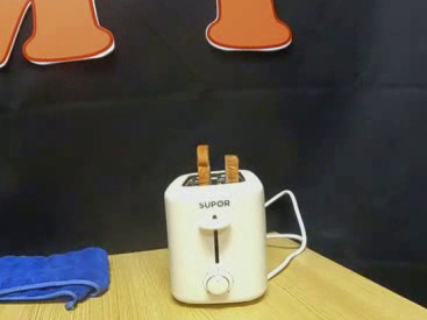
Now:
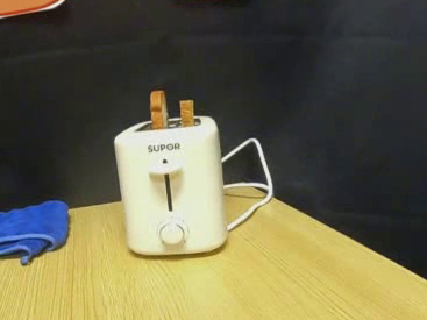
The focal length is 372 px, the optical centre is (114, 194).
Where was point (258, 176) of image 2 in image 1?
[293, 227]
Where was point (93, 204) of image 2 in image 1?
[132, 251]
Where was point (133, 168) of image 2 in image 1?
[182, 222]
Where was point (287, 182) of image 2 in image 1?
[321, 232]
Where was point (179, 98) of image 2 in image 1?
[223, 152]
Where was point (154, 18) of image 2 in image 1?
[197, 69]
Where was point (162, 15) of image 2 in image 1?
[205, 67]
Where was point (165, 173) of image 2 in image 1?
[215, 229]
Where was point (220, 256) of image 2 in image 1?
[261, 304]
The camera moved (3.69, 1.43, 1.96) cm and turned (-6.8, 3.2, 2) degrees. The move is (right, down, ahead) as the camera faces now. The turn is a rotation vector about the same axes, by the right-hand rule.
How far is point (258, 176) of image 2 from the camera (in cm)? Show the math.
Same point in image 1: (293, 227)
Lens distortion: too large to triangulate
Depth ≈ 67.8 cm
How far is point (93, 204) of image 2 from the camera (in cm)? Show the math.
Same point in image 1: (132, 251)
Lens distortion: too large to triangulate
Depth ≈ 69.4 cm
